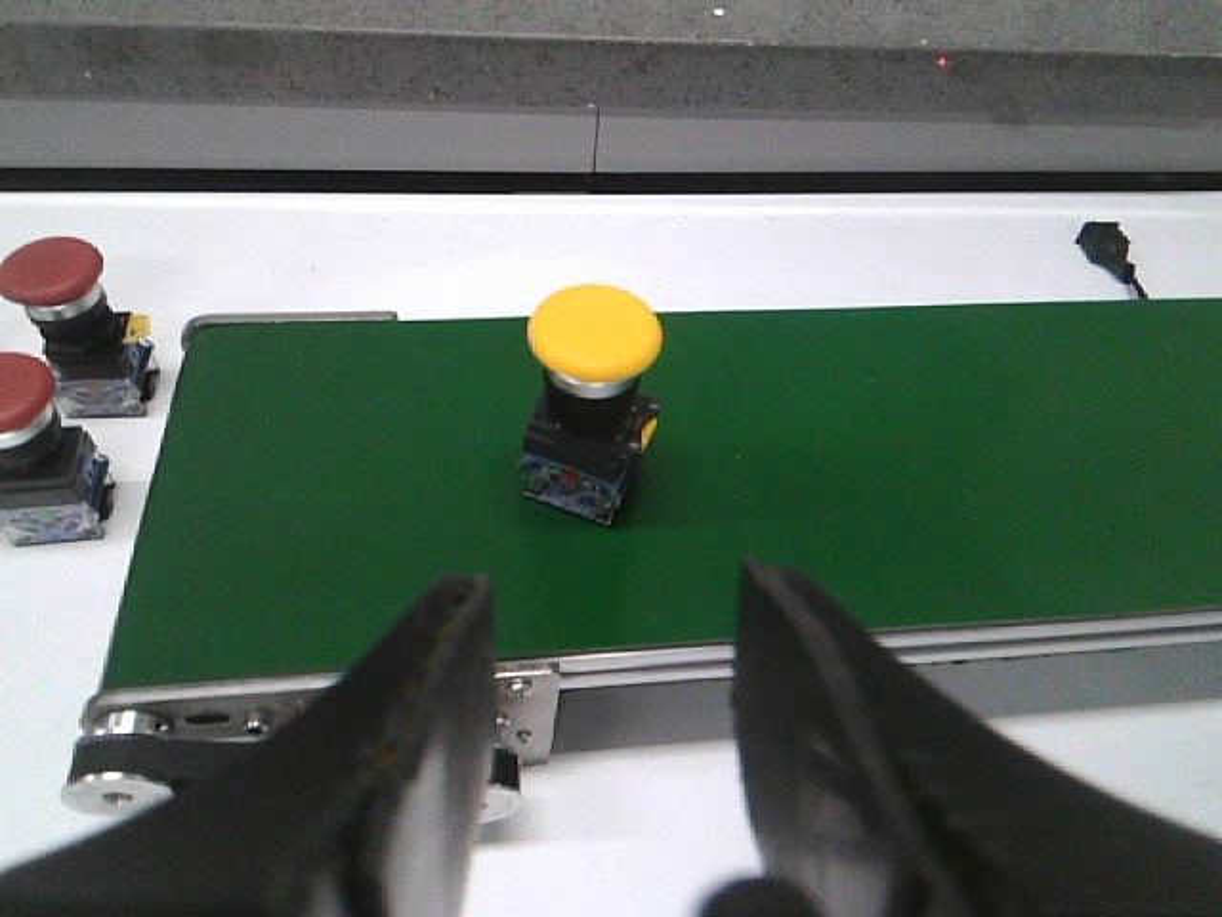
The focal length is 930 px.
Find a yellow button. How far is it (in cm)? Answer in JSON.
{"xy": [592, 333], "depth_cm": 25.9}
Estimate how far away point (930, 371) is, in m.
0.371
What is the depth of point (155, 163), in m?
0.517
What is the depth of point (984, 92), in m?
0.522
